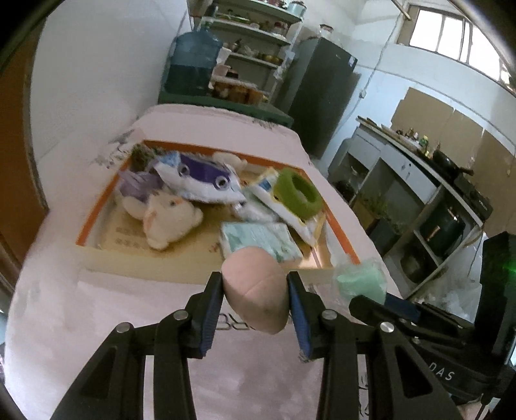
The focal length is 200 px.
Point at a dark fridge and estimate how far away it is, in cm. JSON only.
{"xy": [314, 94], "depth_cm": 178.0}
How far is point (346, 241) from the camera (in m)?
0.244
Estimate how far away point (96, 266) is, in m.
0.132
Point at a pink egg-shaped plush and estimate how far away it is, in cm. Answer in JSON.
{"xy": [255, 280], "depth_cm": 10.3}
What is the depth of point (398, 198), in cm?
126.9
